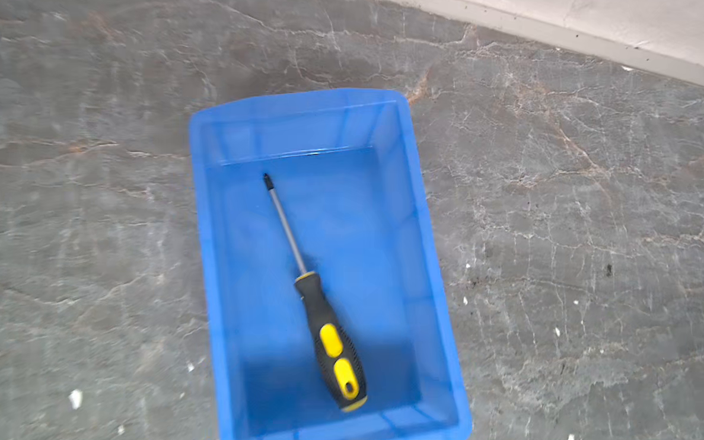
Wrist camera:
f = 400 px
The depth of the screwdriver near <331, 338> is 0.242m.
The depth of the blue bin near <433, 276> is 0.229m.
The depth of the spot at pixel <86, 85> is 0.289m.
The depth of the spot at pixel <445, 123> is 0.329m.
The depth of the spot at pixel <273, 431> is 0.244m.
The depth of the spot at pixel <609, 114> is 0.357m.
